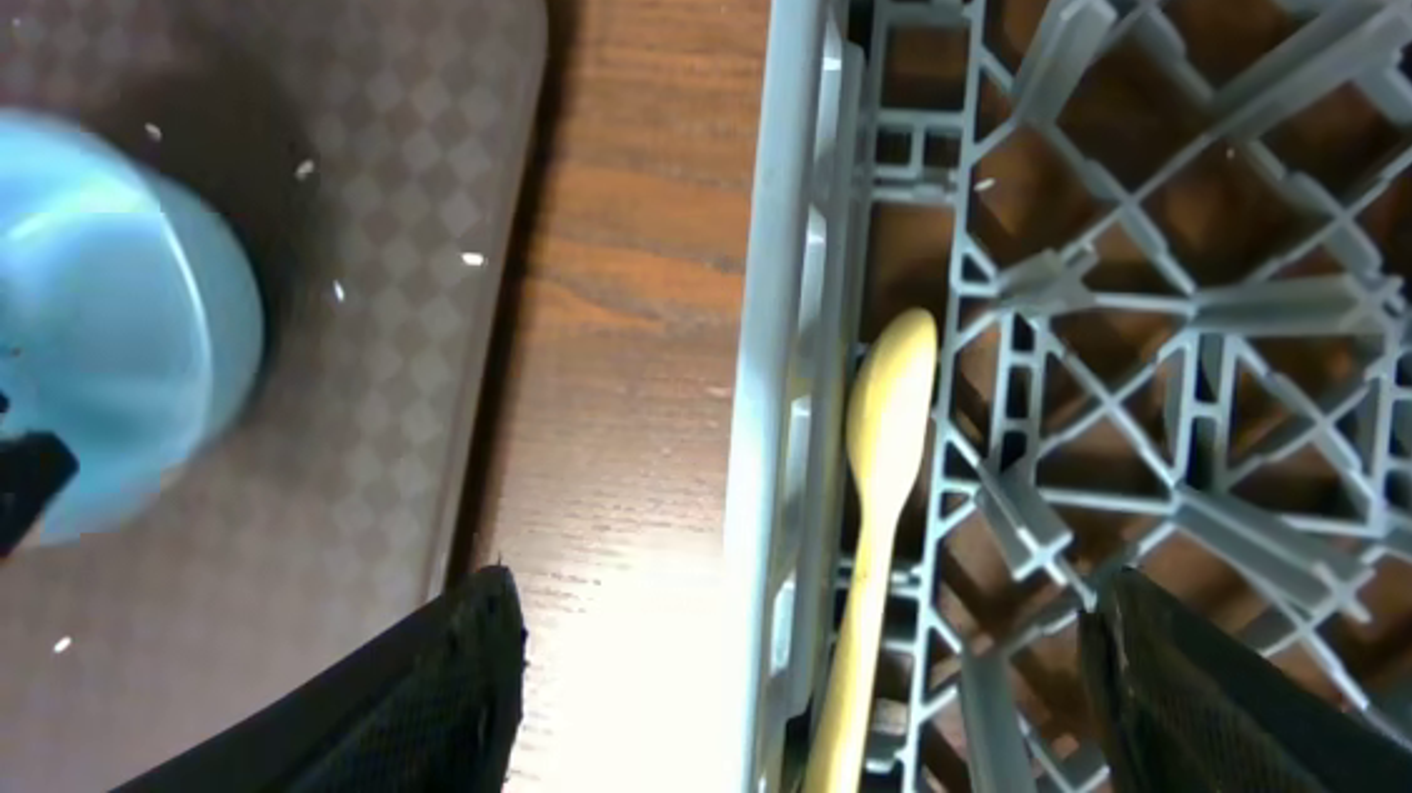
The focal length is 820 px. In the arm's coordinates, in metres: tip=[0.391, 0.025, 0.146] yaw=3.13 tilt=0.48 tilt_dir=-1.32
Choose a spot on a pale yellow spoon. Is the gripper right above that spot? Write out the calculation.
Pale yellow spoon: at (887, 414)
Where the gripper would land: (857, 486)
Gap right in the image ~ 0.008 m
Gap up in the image ~ 0.019 m
Image right, in the arm's axes = (cos(yaw), sin(yaw)) = (cos(3.13), sin(3.13)) = (-1.000, 0.012)
Image up, in the arm's axes = (-sin(yaw), cos(yaw)) = (-0.012, -1.000)
Move = gap right * image right + gap up * image up = 0.008 * (-1.000, 0.012) + 0.019 * (-0.012, -1.000) = (-0.008, -0.019) m
Target = tip + move = (0.391, 0.025) + (-0.008, -0.019) = (0.383, 0.006) m
Distance to move = sqrt((-0.008)**2 + (-0.019)**2) = 0.021 m
Lined up (within 0.02 m)? 0.021 >= 0.02, so no
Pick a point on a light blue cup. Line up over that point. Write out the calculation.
Light blue cup: at (131, 296)
Where the gripper would land: (857, 486)
Gap right in the image ~ -0.245 m
Gap up in the image ~ 0.053 m
Image right, in the arm's axes = (cos(yaw), sin(yaw)) = (cos(3.13), sin(3.13)) = (-1.000, 0.012)
Image up, in the arm's axes = (-sin(yaw), cos(yaw)) = (-0.012, -1.000)
Move = gap right * image right + gap up * image up = -0.245 * (-1.000, 0.012) + 0.053 * (-0.012, -1.000) = (0.244, -0.056) m
Target = tip + move = (0.391, 0.025) + (0.244, -0.056) = (0.635, -0.031) m
Distance to move = sqrt(0.244**2 + (-0.056)**2) = 0.250 m
Lined up to begin with (within 0.02 m)? 0.250 >= 0.02, so no
